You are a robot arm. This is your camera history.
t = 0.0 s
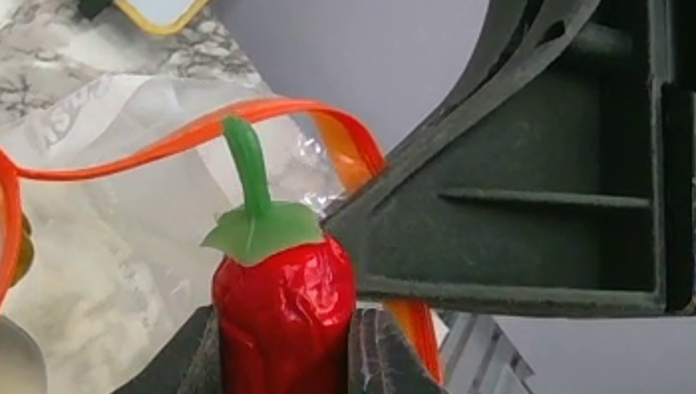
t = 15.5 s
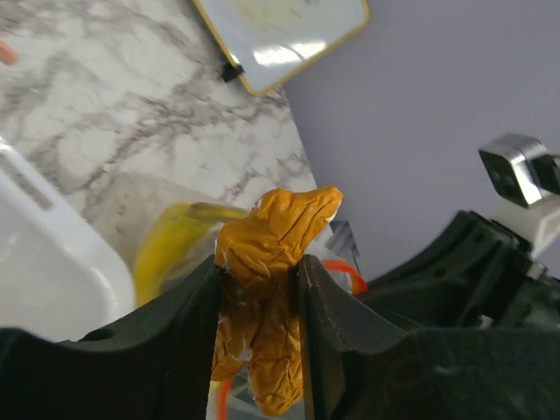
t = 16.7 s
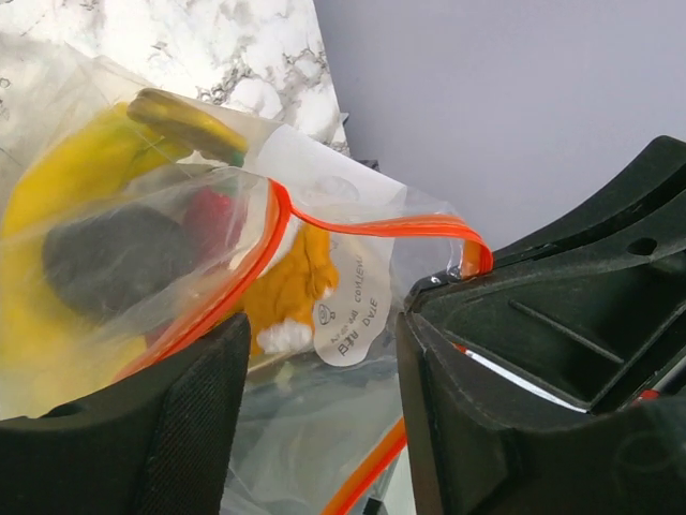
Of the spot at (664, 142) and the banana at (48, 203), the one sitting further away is the banana at (48, 203).
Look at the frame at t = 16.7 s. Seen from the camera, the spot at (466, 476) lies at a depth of 7.5 centimeters.
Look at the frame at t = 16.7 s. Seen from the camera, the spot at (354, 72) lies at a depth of 63.8 centimeters.
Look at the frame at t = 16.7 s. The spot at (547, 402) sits 7.7 centimeters from the camera.
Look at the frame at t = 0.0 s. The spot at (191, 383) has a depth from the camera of 10.5 centimeters.
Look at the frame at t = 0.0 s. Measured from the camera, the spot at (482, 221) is 19.0 centimeters away.
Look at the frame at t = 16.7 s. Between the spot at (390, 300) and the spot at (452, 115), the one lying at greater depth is the spot at (452, 115).
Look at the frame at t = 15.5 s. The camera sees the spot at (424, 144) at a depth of 66.3 centimeters.
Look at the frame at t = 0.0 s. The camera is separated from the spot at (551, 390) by 79.5 centimeters.
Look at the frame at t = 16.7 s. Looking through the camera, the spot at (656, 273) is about 16.2 centimeters away.
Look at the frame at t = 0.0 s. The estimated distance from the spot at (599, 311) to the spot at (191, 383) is 11.3 centimeters.
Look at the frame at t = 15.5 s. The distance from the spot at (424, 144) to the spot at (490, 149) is 43.4 centimeters.
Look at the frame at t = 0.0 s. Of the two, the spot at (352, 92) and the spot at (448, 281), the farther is the spot at (352, 92).
